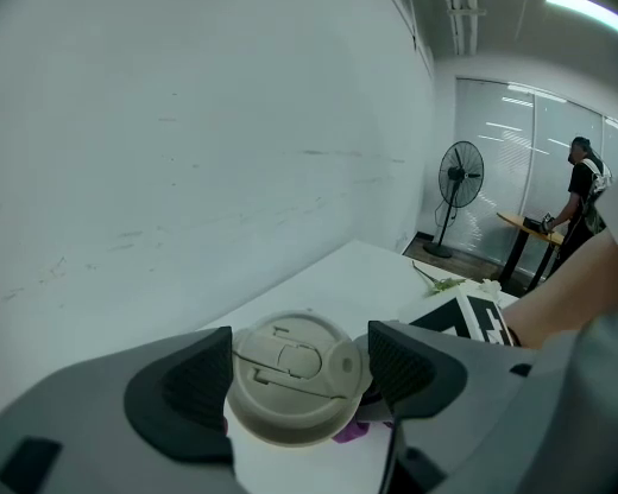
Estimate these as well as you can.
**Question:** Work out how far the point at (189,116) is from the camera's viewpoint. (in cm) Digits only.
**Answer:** 21.2

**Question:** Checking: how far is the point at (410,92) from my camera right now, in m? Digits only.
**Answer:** 0.901

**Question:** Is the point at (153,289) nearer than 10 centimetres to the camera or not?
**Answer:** no

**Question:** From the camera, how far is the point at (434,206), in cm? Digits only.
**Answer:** 199.5

